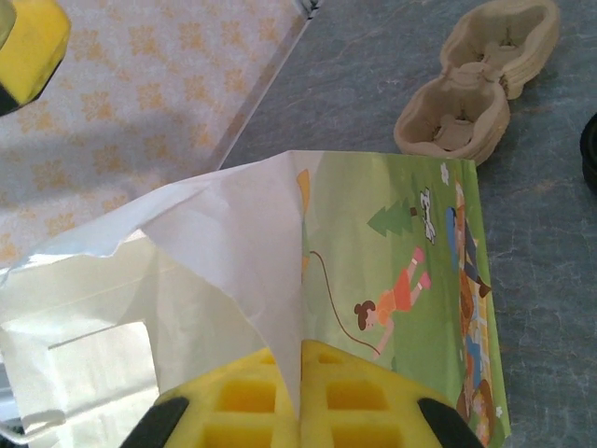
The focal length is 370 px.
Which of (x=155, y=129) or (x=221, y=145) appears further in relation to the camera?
(x=221, y=145)

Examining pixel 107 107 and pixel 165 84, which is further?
pixel 165 84

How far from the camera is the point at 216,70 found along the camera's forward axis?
757 mm

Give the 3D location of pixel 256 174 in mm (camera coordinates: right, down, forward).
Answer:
(-11, -11, 89)

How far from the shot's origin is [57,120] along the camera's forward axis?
592 millimetres

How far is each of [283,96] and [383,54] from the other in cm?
20.8

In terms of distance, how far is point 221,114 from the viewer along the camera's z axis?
79.1 centimetres

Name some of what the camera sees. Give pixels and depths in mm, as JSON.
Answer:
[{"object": "paper wall", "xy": [393, 243], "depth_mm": 137}]

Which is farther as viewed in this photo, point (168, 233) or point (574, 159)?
point (574, 159)

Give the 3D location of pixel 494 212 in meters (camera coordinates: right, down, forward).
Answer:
(0.205, -0.009, 0.386)

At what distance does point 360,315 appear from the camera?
12.0cm

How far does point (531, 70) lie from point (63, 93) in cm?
66.4

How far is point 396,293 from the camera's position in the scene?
136mm

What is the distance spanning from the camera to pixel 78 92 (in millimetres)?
602

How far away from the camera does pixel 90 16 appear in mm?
584

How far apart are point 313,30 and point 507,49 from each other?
1.446 ft

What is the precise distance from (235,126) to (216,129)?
45 mm

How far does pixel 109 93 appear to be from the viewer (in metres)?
0.633
